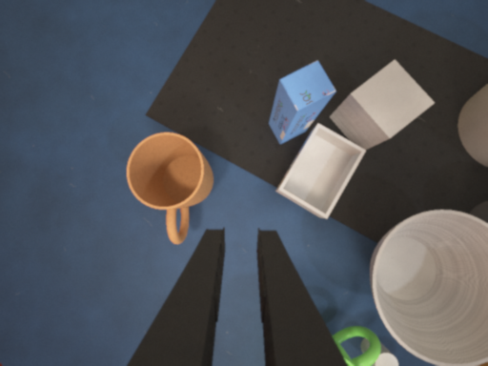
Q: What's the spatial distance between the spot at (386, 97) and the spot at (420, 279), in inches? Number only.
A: 8.9
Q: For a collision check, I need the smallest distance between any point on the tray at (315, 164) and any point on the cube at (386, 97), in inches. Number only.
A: 0.3
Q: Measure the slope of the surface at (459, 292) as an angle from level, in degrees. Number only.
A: 60
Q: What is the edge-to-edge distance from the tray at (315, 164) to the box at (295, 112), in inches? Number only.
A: 0.3
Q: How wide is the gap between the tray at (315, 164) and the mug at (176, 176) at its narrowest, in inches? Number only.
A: 3.3
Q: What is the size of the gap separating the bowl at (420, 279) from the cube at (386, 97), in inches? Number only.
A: 3.3
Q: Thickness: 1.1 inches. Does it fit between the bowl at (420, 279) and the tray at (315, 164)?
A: Yep
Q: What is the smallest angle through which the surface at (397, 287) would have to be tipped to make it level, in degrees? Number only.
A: 0
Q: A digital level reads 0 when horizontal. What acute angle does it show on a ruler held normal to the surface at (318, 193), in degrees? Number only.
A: 90
